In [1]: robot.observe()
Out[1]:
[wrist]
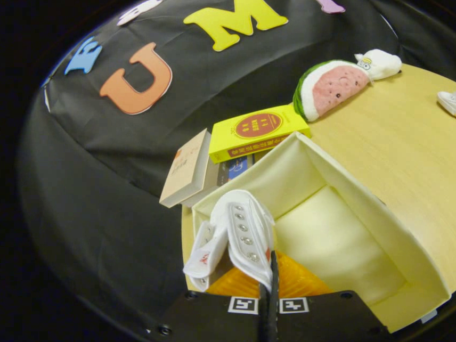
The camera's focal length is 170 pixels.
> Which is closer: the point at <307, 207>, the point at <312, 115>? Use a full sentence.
When the point at <307, 207> and the point at <312, 115> are compared by distance to the camera, the closer is the point at <307, 207>.
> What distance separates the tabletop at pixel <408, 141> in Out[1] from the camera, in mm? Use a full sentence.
Looking through the camera, the tabletop at pixel <408, 141> in Out[1] is about 192 millimeters away.
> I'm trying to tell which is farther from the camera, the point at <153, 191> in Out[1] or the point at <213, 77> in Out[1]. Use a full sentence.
Checking the point at <153, 191> in Out[1] against the point at <213, 77> in Out[1], the farther from the camera turns out to be the point at <153, 191> in Out[1].
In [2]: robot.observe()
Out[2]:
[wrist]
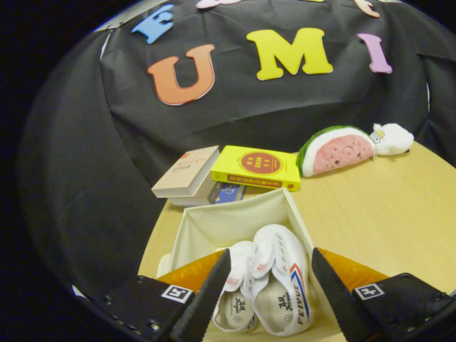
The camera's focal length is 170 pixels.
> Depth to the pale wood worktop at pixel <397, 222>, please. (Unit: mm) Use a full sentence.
The distance from the camera to the pale wood worktop at pixel <397, 222> is 223 millimeters.
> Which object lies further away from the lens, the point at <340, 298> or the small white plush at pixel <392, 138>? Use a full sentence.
When the point at <340, 298> and the small white plush at pixel <392, 138> are compared by camera distance, the farther is the small white plush at pixel <392, 138>.
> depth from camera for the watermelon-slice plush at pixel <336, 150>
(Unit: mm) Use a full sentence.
Along the camera's viewing axis, the watermelon-slice plush at pixel <336, 150> is 441 millimeters out.
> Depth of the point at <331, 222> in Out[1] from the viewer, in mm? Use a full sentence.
The camera is separated from the point at <331, 222> in Out[1] by 225 millimeters.
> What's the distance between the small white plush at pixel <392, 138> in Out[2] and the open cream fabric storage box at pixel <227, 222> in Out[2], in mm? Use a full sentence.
The distance from the small white plush at pixel <392, 138> in Out[2] to the open cream fabric storage box at pixel <227, 222> in Out[2] is 633 millimeters.
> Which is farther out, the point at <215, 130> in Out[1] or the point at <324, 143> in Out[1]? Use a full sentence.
Comparing the point at <324, 143> in Out[1] and the point at <215, 130> in Out[1], the more distant object is the point at <215, 130> in Out[1].
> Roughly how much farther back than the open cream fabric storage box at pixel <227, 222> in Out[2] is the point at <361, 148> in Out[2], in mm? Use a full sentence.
The depth of the point at <361, 148> in Out[2] exceeds that of the open cream fabric storage box at pixel <227, 222> in Out[2] by 120 millimeters.
